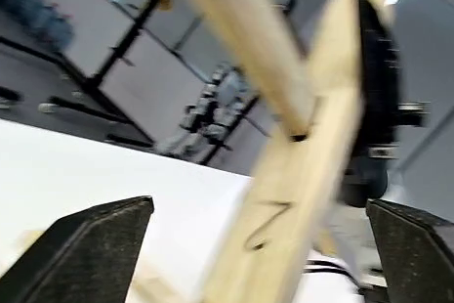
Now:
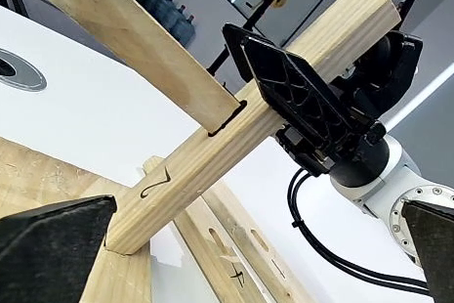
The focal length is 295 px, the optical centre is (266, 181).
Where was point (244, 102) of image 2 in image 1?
moved
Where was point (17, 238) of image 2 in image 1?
on the gripper
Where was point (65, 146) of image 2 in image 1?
out of view
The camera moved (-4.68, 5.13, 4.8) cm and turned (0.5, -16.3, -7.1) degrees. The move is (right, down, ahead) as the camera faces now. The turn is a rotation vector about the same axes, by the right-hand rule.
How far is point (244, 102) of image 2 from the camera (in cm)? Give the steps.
Match in image 1: it moved, so can't triangulate
Depth ≈ 19.1 cm
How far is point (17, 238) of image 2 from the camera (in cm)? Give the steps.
Match in image 1: it moves with the camera, so can't triangulate
Depth ≈ 5.2 cm
